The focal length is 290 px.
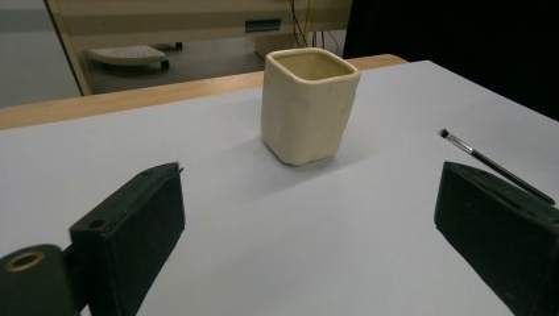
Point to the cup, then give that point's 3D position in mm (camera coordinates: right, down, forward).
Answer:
(307, 104), at (26, -51, 271)

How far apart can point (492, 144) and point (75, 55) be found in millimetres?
1462

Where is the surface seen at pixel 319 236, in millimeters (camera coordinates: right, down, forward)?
(36, 72, 262)

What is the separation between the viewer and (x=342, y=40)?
1.92 metres

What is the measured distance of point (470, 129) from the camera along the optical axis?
438 mm

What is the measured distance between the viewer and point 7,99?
3.624 feet

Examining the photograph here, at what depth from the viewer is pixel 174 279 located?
0.22 metres

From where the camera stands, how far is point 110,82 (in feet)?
5.37

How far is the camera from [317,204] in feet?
0.95

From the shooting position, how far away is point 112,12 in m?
1.17

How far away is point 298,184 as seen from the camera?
12.20 inches

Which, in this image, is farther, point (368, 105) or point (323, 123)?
point (368, 105)

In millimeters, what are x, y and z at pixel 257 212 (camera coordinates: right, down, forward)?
(-21, 52, 275)

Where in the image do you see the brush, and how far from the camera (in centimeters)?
(495, 163), 37.0 centimeters

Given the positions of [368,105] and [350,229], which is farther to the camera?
[368,105]

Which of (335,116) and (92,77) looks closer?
(335,116)

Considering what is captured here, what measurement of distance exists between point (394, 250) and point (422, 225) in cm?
4.9

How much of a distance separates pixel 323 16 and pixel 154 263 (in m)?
1.82

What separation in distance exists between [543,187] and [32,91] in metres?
1.57
